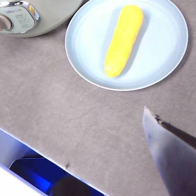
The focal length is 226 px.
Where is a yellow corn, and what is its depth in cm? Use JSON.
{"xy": [123, 39], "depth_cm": 36.3}
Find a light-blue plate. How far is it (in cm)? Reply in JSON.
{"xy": [82, 40], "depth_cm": 42.0}
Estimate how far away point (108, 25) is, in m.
0.421
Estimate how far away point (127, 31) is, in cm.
36.7
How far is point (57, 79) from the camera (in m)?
0.409
